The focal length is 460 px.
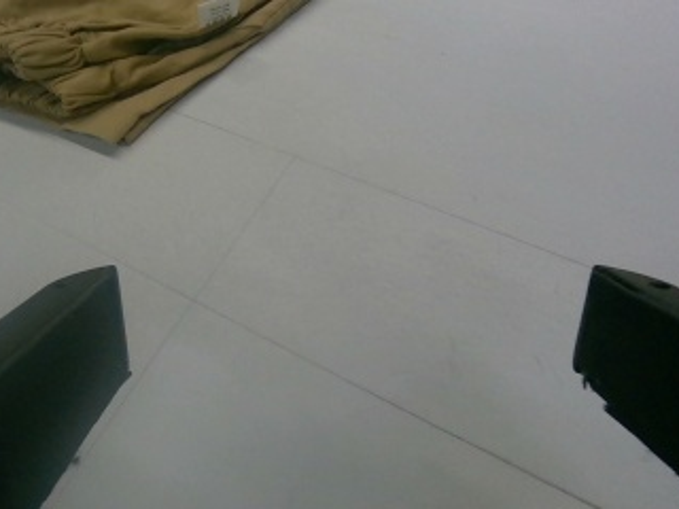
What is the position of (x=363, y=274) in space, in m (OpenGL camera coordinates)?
(0.010, -0.009, -0.207)

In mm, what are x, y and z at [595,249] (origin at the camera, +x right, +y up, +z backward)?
(113, 2, -213)

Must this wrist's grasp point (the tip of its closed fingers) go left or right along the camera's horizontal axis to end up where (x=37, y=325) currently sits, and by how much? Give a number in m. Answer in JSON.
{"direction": "left", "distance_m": 0.046}

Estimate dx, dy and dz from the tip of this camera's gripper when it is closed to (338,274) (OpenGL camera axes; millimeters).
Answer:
(-2, -3, -95)

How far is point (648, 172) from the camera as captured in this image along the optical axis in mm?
234

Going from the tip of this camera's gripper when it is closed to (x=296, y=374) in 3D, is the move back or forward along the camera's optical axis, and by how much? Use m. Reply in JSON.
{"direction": "forward", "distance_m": 0.072}

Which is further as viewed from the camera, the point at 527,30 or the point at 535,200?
the point at 527,30

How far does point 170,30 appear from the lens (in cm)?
25.4

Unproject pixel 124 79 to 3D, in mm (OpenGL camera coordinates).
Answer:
(-119, 97, -246)

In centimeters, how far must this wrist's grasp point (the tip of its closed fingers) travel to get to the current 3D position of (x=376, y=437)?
8.8

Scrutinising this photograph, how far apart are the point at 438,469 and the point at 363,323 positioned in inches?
2.41

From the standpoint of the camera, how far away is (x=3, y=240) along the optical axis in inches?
8.57

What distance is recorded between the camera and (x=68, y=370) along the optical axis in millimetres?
70

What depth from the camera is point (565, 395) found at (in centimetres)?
18.1

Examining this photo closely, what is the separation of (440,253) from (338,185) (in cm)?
6.1

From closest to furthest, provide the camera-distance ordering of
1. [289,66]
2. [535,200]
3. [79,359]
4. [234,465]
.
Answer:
[79,359]
[234,465]
[535,200]
[289,66]

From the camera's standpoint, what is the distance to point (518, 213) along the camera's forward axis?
0.223 meters

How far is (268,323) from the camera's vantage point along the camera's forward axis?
0.642 feet

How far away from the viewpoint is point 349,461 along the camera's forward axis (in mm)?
170

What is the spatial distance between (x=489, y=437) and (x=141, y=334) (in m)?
0.146

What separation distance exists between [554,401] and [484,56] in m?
0.199

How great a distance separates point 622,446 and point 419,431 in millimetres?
72

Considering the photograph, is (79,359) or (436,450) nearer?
(79,359)

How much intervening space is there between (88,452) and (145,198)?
4.76 inches

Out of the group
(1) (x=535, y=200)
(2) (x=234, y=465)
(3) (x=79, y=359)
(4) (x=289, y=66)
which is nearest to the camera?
(3) (x=79, y=359)

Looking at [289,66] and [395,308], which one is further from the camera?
[289,66]

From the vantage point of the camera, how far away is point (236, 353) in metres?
0.189
